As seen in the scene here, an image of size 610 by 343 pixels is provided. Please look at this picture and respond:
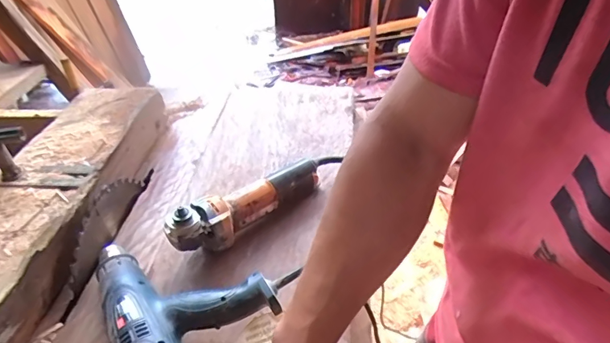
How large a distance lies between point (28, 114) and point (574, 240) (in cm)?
130.2

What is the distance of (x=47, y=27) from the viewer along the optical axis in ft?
5.401

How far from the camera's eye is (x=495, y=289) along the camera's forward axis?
352 mm

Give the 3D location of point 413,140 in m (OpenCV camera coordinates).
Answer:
(0.092, -0.026, 0.359)

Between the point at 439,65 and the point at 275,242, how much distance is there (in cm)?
42.4

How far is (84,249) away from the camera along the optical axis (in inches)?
24.18

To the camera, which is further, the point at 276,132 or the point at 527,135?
the point at 276,132

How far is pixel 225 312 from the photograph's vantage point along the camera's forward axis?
1.621 feet

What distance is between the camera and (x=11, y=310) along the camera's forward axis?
20.31 inches

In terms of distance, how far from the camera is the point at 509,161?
294 millimetres

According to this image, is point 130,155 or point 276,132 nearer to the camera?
point 130,155

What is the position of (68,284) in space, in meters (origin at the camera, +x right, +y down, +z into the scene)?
(-0.325, 0.155, 0.587)

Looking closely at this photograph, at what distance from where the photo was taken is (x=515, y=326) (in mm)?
310

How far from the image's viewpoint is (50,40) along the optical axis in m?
1.590

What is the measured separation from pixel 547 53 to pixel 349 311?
0.845 ft

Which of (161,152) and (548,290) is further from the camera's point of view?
(161,152)

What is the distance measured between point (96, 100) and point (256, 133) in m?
0.456

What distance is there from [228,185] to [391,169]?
46.2 cm

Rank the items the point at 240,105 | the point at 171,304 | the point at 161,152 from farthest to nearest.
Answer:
the point at 240,105 > the point at 161,152 > the point at 171,304

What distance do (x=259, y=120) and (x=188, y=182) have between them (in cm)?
22.9

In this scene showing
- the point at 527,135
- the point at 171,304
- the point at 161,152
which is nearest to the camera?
the point at 527,135

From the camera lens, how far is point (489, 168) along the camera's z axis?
1.032ft

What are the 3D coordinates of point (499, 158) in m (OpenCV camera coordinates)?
(0.137, -0.009, 0.302)
